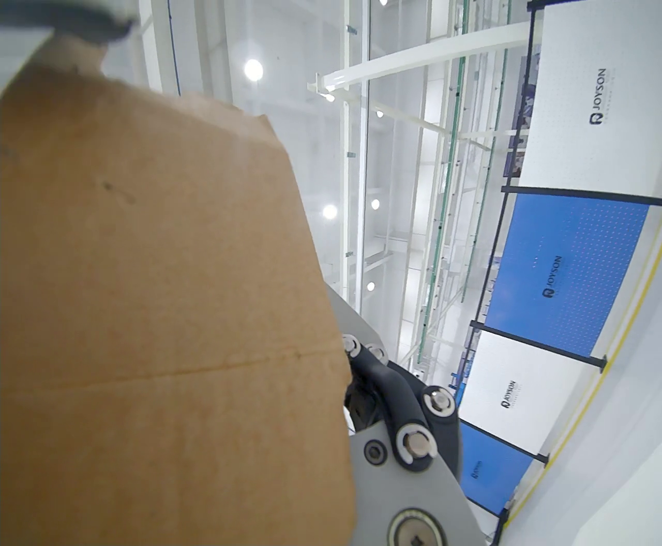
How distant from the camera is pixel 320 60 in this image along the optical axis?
374.0 centimetres

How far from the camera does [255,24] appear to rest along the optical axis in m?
3.463

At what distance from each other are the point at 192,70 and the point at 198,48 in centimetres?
35.5

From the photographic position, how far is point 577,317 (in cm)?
193.7

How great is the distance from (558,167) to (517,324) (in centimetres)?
137.8

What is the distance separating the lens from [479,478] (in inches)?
112.81

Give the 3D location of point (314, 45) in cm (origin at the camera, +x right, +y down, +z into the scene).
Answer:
(-12.6, -364.2, 366.3)

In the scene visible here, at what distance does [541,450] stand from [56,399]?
145.55 inches

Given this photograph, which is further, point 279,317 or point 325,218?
point 325,218

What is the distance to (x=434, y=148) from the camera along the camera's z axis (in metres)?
4.649

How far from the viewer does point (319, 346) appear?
0.065 metres

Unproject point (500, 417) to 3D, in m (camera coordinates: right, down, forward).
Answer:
(1.953, 1.511, 2.592)

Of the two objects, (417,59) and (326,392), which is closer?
(326,392)

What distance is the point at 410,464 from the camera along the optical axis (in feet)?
0.182

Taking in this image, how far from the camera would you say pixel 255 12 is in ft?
11.146

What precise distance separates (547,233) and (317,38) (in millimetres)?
4214

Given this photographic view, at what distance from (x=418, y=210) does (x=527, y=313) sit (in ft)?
11.302

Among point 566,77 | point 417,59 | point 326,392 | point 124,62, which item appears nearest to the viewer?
point 326,392

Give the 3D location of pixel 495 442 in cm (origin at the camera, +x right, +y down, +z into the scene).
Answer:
(196.7, 185.6, 266.7)

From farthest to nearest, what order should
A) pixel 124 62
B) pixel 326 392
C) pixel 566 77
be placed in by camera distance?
pixel 124 62
pixel 566 77
pixel 326 392

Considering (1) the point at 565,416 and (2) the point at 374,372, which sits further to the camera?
(1) the point at 565,416

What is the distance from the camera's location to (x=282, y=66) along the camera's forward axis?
12.324 ft

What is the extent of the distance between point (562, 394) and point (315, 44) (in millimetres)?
5500
